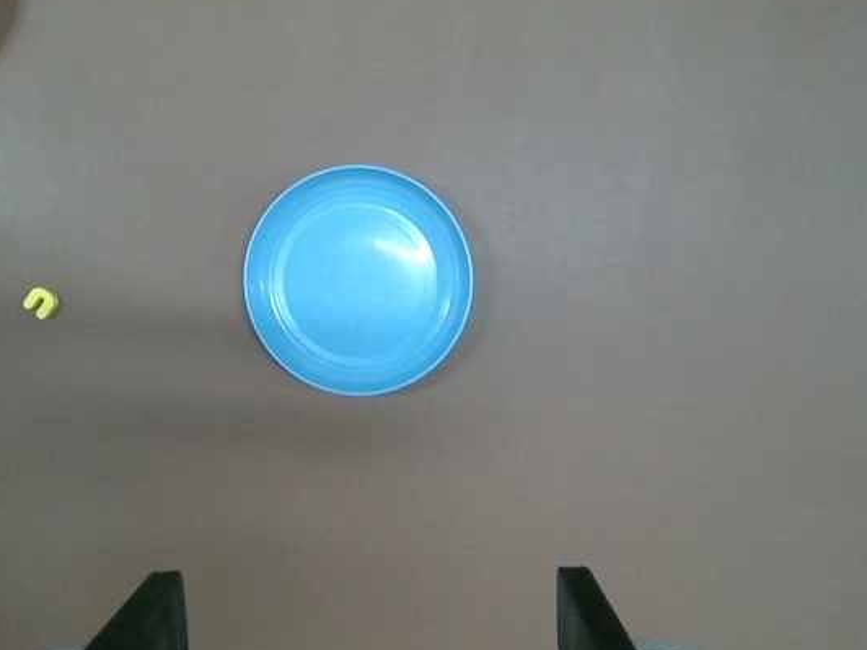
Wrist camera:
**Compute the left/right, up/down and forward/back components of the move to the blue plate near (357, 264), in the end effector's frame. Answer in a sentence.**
It's 1.4 inches left, 3.4 inches up and 16.0 inches forward in the gripper's frame.

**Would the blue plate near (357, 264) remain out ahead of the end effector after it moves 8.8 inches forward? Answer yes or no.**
Yes

